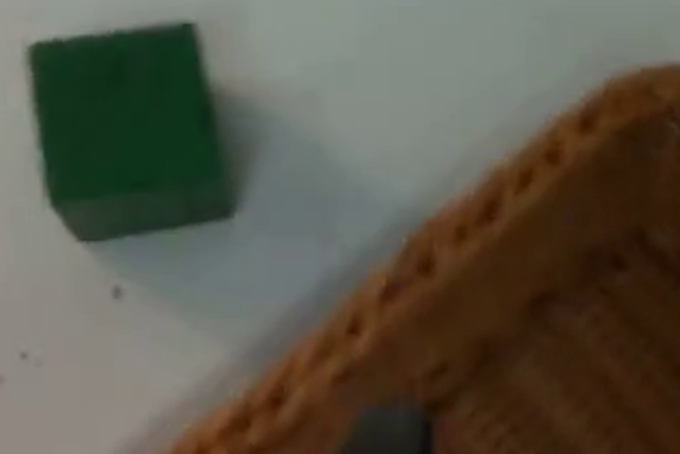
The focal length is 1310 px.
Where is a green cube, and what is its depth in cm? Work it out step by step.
Pixel: (130, 128)
Edge pixels: (117, 32), (146, 232)
Apparent size = √((146 − 117)² + (232 − 32)²) = 202 px
Real size ≈ 6.3 cm
Depth = focal length × real size / apparent size = 1310 × 6.3 / 202 = 40.9 cm
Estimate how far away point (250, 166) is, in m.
0.43
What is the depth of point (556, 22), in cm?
45.7
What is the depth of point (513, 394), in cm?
40.2
